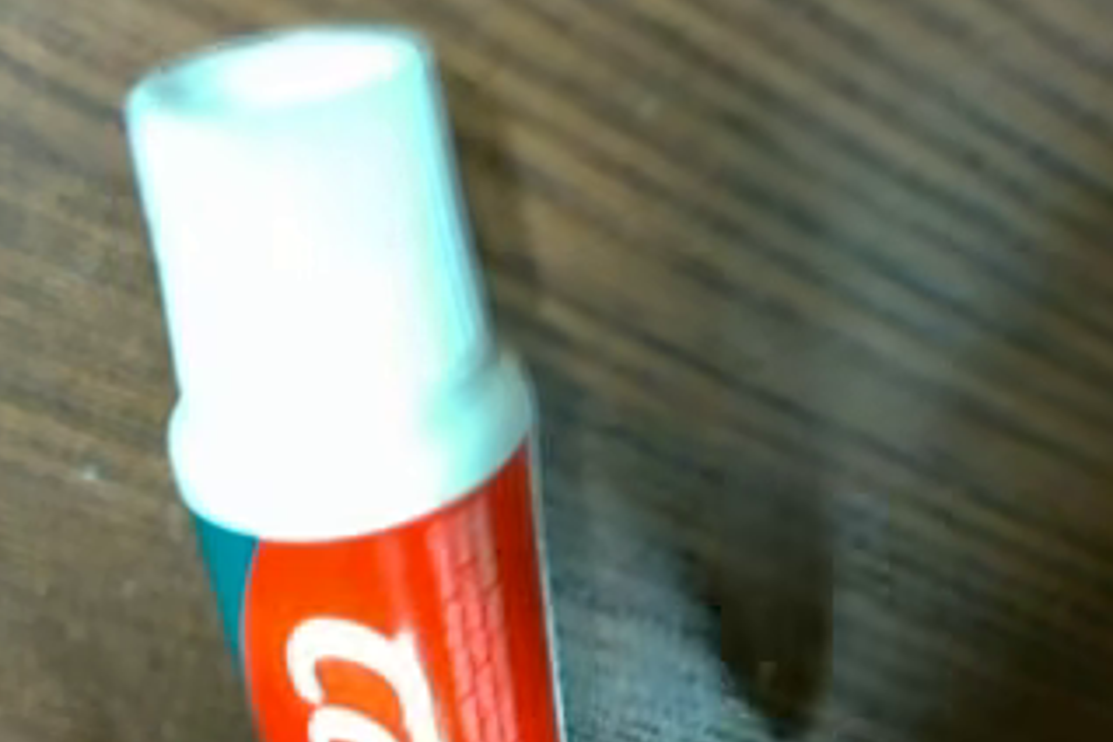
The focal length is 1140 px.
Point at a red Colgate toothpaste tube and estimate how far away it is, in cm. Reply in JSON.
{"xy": [351, 428], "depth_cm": 6.1}
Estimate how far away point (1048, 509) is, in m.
0.09
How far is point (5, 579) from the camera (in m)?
0.09
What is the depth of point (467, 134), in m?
0.07
